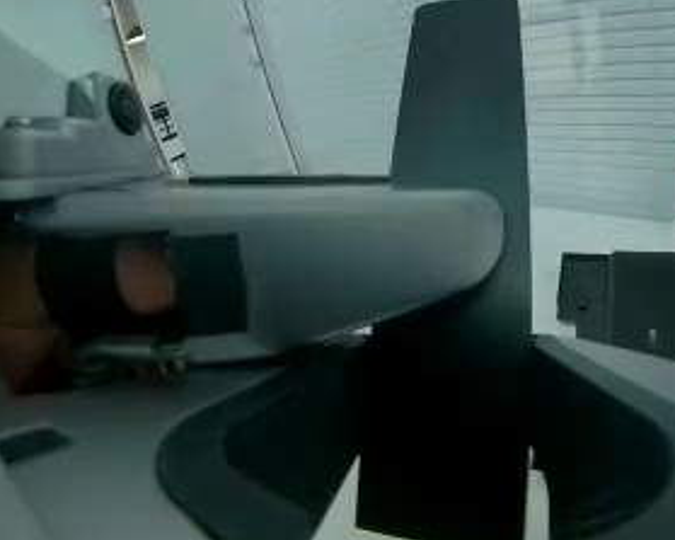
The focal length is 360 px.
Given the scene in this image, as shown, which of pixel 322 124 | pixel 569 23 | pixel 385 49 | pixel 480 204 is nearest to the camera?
pixel 480 204

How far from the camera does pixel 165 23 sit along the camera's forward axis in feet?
4.283

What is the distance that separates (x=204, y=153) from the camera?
1687mm

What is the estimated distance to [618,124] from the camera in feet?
1.221

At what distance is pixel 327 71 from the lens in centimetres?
75.1

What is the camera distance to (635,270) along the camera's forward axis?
0.243 meters

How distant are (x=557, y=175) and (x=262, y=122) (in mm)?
885

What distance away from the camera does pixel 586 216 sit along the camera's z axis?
1.503 feet

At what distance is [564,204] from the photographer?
516mm

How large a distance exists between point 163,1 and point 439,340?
5.585 feet

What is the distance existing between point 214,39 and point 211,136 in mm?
488

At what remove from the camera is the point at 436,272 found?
0.084 metres

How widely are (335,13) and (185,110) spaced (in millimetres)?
1199

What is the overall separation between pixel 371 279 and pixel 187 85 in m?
1.659

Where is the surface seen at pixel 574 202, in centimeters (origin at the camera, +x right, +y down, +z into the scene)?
(37.7, -9.5, 50.0)

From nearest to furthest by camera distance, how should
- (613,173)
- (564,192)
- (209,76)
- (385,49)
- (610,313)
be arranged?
(610,313) < (613,173) < (564,192) < (385,49) < (209,76)

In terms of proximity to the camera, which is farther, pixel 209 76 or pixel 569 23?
pixel 209 76

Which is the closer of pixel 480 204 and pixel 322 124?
pixel 480 204

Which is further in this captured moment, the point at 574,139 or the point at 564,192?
the point at 564,192

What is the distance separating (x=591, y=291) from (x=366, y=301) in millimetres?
275

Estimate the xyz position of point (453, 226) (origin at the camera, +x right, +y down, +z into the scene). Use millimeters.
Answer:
(27, -10, 83)

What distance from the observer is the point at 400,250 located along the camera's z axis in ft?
0.271

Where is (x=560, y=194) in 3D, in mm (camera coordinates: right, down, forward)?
(358, -110, 513)
